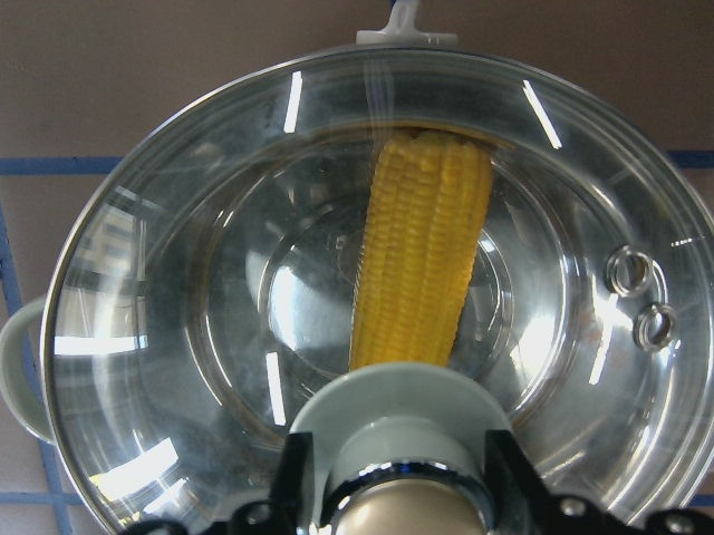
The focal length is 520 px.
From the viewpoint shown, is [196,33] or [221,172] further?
[196,33]

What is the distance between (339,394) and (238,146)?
0.284 feet

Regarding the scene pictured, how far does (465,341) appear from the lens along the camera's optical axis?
11.58 inches

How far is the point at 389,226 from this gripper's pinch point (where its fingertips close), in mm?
93

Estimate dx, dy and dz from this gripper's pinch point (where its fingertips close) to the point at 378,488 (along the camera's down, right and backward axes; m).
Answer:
(-0.003, -0.007, 0.029)

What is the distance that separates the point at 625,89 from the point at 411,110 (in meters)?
0.17

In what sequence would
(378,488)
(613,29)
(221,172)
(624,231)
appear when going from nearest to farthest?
(378,488) < (221,172) < (624,231) < (613,29)

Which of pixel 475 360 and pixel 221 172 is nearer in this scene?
pixel 221 172

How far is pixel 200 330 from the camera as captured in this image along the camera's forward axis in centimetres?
24.4

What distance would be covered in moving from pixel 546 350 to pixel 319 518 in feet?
0.58

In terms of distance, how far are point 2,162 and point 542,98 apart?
0.30 m

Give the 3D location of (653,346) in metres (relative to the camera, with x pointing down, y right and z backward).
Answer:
(0.032, 0.114, -0.203)

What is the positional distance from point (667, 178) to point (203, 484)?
220 mm

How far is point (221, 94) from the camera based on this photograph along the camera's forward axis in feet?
0.52

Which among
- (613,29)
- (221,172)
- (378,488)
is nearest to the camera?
(378,488)

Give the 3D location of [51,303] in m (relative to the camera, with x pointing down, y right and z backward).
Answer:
(0.013, -0.102, -0.168)

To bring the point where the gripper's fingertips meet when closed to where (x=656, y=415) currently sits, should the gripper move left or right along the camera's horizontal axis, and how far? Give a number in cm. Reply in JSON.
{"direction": "right", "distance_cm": 10.6}

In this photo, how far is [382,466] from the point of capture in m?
0.13

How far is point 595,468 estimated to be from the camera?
0.721 feet

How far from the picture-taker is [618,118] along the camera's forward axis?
167mm

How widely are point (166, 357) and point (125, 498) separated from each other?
5.5 cm

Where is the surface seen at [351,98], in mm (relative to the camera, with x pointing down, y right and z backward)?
(-56, -4, -175)

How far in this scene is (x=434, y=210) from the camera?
20.5cm

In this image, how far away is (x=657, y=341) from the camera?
20.2cm

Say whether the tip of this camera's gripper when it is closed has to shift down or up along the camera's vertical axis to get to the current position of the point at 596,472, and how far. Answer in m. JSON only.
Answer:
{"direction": "down", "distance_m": 0.028}

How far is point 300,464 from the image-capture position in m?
0.13

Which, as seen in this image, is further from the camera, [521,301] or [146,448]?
[521,301]
